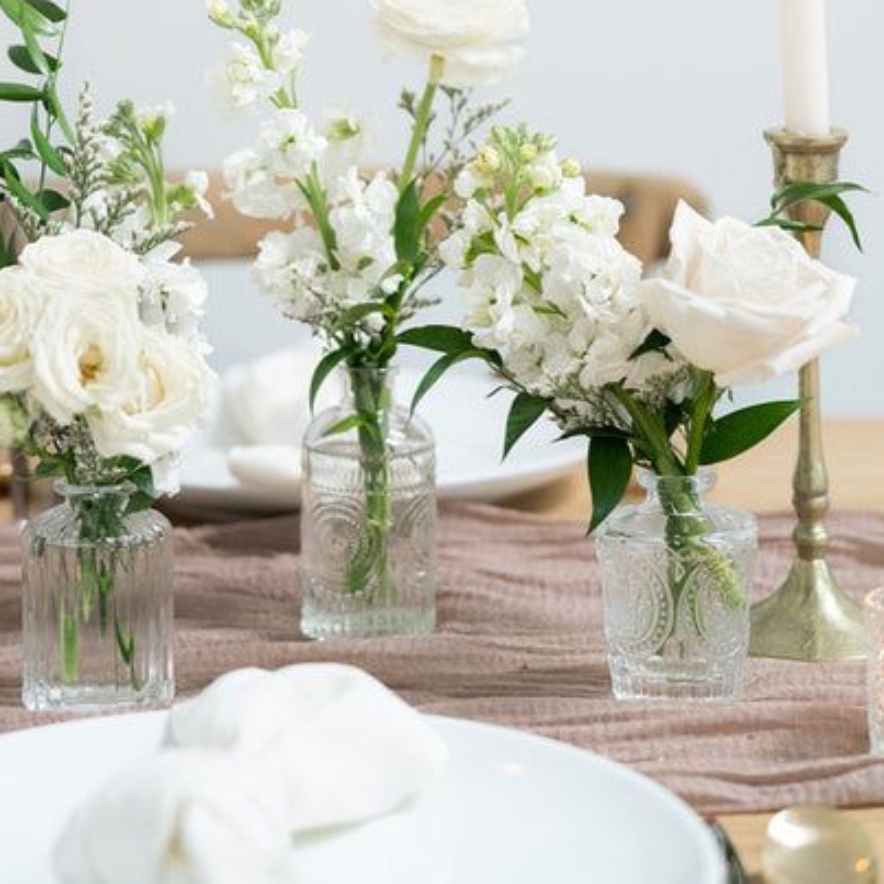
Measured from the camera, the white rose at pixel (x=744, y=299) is 152 centimetres away.
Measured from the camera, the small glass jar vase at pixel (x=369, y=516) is 169 centimetres away.
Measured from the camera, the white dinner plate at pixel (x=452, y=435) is 204 centimetres away.
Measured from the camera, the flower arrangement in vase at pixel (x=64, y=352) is 150 centimetres away.
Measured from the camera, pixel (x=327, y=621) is 170 centimetres away.
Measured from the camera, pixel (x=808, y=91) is 169 centimetres away.
